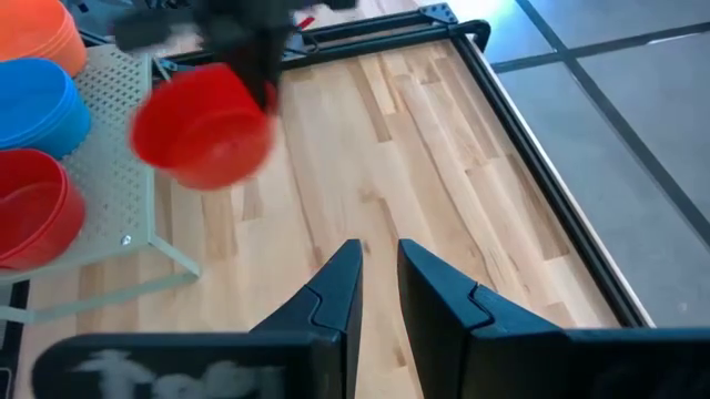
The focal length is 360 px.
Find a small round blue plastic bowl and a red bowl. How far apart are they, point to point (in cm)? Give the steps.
Small round blue plastic bowl: pixel (46, 116), depth ≈ 36.3 cm
Red bowl: pixel (40, 197), depth ≈ 36.8 cm
Offset in the image plane ≈ 8.3 cm
Depth offset = 36.8 − 36.3 = 0.5 cm
Straight-line distance = √(offset in the image plane² + depth offset²) = √(8.3² + 0.5²) = 8.3 cm
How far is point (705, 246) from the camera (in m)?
1.39
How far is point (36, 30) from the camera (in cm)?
44.7
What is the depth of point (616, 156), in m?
1.57
